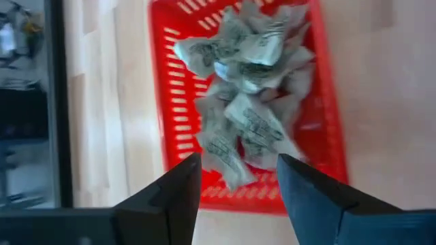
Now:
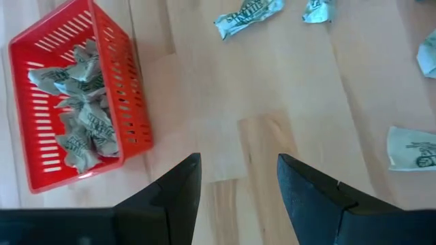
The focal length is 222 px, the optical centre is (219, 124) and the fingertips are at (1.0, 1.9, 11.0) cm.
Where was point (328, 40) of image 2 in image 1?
out of view
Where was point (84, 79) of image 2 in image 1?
[264, 62]
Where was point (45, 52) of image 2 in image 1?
[185, 14]
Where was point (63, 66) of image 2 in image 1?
[205, 35]
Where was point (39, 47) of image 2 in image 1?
[180, 9]
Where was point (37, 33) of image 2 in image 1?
out of view
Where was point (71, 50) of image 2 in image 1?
[216, 13]
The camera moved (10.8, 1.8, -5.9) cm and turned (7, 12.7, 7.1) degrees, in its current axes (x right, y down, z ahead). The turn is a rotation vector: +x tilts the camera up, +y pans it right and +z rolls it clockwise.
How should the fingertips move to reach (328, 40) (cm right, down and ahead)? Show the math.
Match in image 1: out of view, so can't triangulate
Depth ≈ 17.2 cm
Right of the camera = (x - centre x) × depth / focal length = (328 - 219) × 17.2 / 222 = 8.4 cm
Down from the camera = (y - centre y) × depth / focal length = (40 - 124) × 17.2 / 222 = -6.5 cm
Offset = (right, down, depth) - fingertips = (8.4, -6.5, 17.2) - (1.0, 1.9, 11.0) = (7.4, -8.4, 6.2) cm
Would closing now pinch that exact spot? no
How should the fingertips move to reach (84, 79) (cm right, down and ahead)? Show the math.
Match in image 1: (264, 62)
Lens distortion: small
Without the rotation = (264, 62) rotated by (-7, -12.7, -7.1) degrees = (208, 89)
Shift in x = 208 - 84 = 124 px
Pixels from centre = 208 - 219 = -11 px
Depth = (focal length × move right - pixels from centre × move ahead) / shift = (222 × 10.8 - (-11) × (-5.9)) / 124 = (2397.6 - 64.9) / 124 = 2332.7 / 124 = 18.8 cm
Right of the camera ≈ -11.6 cm
Down from the camera ≈ -3.9 cm
Offset = (right, down, depth) - fingertips = (-11.6, -3.9, 18.8) - (1.0, 1.9, 11.0) = (-12.6, -5.8, 7.8) cm
Would closing now pinch that exact spot? no
